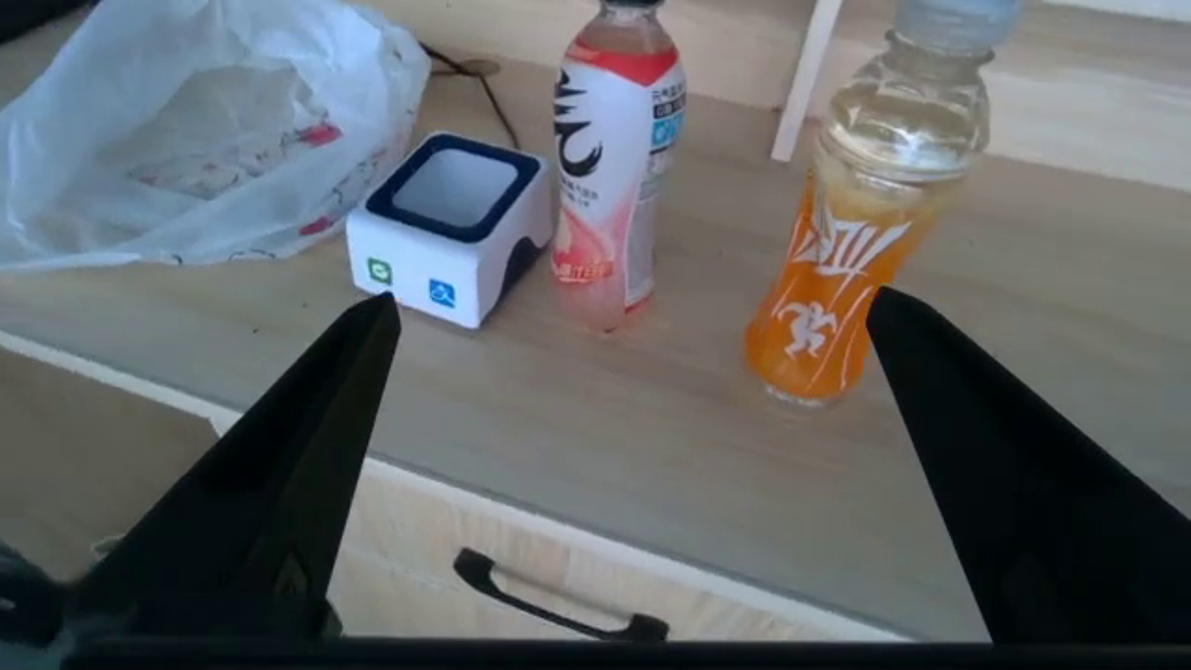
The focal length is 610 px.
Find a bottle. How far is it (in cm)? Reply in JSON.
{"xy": [622, 80], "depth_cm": 27.5}
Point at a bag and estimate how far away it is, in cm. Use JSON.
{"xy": [209, 129], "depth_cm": 54.7}
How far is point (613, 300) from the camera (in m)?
0.37
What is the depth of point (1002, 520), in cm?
8.6
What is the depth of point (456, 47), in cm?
69.6
